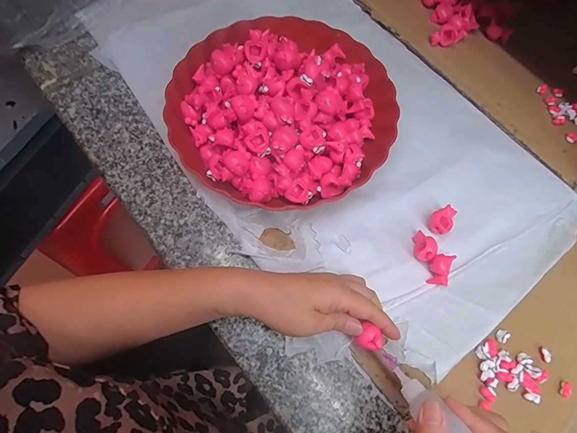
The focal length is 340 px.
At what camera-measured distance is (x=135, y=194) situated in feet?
1.263

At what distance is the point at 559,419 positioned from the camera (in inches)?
12.24

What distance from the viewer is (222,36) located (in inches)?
15.93

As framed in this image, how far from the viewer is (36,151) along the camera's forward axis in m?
0.510

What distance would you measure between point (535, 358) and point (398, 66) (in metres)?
0.368

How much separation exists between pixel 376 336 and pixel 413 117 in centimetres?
26.7

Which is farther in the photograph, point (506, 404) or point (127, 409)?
point (506, 404)

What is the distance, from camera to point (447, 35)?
446mm

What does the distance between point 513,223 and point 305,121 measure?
257 millimetres

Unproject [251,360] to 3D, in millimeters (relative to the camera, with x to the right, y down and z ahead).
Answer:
(-35, 139, 331)

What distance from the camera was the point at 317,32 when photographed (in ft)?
1.369

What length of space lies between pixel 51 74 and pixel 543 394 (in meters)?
0.643

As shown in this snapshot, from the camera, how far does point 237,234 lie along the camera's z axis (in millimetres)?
366

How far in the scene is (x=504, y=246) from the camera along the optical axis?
14.24 inches

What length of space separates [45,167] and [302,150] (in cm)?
42.9

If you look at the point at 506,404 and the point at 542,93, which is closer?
the point at 506,404

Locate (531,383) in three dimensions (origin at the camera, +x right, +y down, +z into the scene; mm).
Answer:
(233, 160, 316)

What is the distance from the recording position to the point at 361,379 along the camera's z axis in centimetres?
32.7

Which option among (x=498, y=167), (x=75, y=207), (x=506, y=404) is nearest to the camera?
(x=506, y=404)

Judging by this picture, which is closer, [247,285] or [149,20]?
[247,285]

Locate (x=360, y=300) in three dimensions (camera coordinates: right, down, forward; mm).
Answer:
(62, 72, 289)

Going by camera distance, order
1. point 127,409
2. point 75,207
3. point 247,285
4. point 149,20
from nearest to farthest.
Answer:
point 127,409 → point 247,285 → point 149,20 → point 75,207

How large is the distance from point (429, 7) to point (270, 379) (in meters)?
0.516
